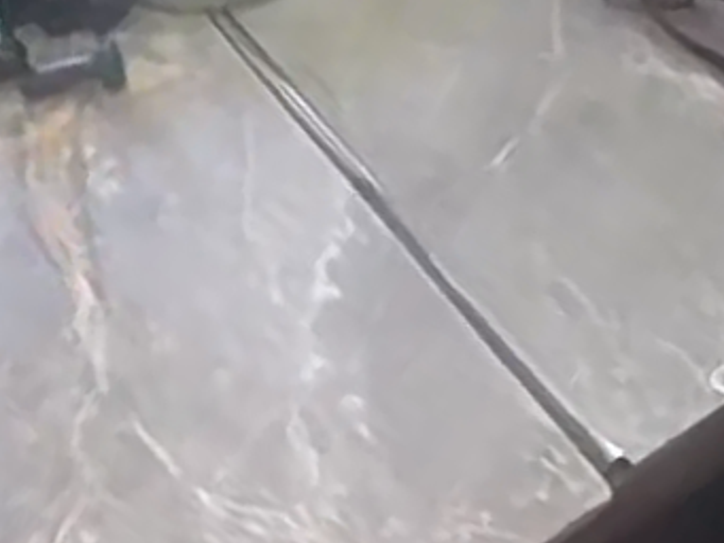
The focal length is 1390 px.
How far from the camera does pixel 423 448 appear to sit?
429mm

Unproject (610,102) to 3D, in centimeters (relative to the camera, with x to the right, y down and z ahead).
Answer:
(8.9, -6.1, 49.9)

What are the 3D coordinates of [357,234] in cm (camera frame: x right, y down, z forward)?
(-0.1, -1.3, 47.0)

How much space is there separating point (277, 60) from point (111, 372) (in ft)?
0.464

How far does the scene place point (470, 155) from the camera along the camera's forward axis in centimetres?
48.8

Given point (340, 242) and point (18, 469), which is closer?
point (18, 469)

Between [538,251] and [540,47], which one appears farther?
[540,47]

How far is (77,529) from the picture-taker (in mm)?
414

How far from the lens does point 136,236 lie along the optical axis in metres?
0.472

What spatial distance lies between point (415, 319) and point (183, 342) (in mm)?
76

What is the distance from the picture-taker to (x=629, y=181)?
0.478 metres

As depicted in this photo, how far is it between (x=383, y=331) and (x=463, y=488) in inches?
2.37

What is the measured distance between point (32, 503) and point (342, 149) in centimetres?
16.4

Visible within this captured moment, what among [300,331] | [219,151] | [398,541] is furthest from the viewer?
[219,151]

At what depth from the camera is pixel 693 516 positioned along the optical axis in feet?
1.754

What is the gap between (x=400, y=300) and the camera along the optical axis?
18.02 inches

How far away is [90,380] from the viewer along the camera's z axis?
0.440 meters

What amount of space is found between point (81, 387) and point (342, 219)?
0.104 m

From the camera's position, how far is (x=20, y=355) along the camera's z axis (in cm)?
44.7

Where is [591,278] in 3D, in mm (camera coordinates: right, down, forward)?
(75, 2, 459)

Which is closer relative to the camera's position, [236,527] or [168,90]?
[236,527]

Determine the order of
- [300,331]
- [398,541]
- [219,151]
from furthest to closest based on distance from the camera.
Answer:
[219,151], [300,331], [398,541]

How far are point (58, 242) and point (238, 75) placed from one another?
9.5cm
